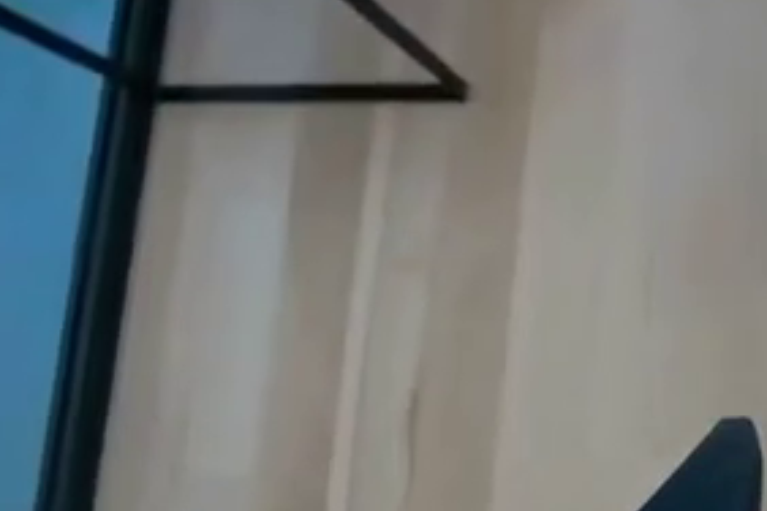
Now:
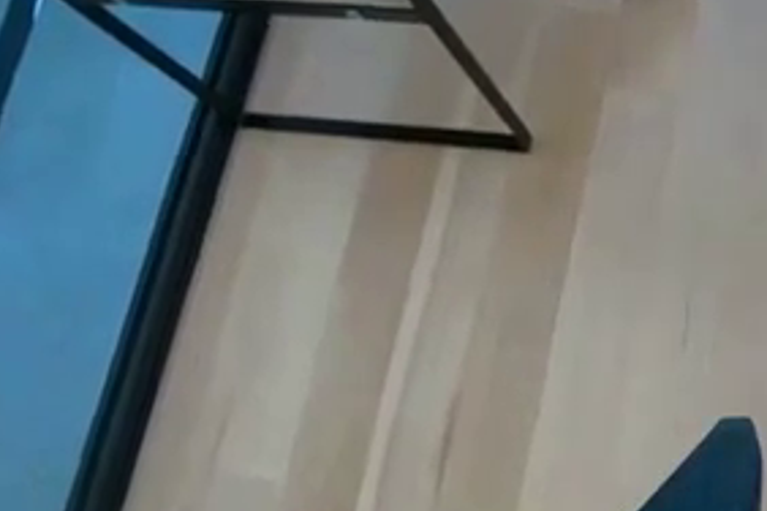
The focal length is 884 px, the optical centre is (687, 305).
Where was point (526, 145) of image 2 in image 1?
[461, 93]
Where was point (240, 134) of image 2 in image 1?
[159, 110]
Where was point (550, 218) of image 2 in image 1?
[496, 174]
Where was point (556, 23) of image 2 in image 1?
out of view
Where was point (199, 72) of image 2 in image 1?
[102, 47]
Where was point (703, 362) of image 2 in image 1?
[670, 316]
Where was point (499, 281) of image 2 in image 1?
[448, 247]
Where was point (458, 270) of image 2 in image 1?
[404, 239]
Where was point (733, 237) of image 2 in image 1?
[691, 178]
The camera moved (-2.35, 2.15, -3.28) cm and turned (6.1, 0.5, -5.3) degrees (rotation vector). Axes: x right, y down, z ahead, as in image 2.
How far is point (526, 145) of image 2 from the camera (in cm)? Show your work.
Match in image 1: (461, 93)
Lens distortion: small
With the camera's turn undone = (461, 93) rotated by (-6.1, -0.5, 5.3) degrees = (473, 170)
Parallax in x = 473 − 526 = -53 px
Pixels from centre = 473 − 687 = -214 px
Depth = (focal length × move right − pixels from centre × move ahead) / parallax = (884 × (-2.35) − (-214) × (-3.28)) / (-53) = (-2077.4 − 701.92) / (-53) = -2779.32 / (-53) = 52.4 cm
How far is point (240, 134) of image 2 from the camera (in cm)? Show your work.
Match in image 1: (159, 110)
Lens distortion: small
With the camera's turn undone = (159, 110) rotated by (-6.1, -0.5, 5.3) degrees = (175, 159)
Parallax in x = 175 − 240 = -65 px
Pixels from centre = 175 − 687 = -512 px
Depth = (focal length × move right − pixels from centre × move ahead) / parallax = (884 × (-2.35) − (-512) × (-3.28)) / (-65) = (-2077.4 − 1679.36) / (-65) = -3756.76 / (-65) = 57.8 cm
